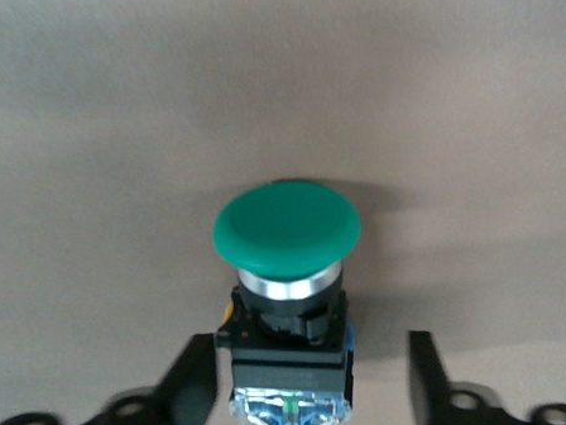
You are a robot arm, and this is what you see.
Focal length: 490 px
Prompt: How much jaw opening does the green-capped button at (284,230) require? In m, please.
Response: I'd say 0.038 m.

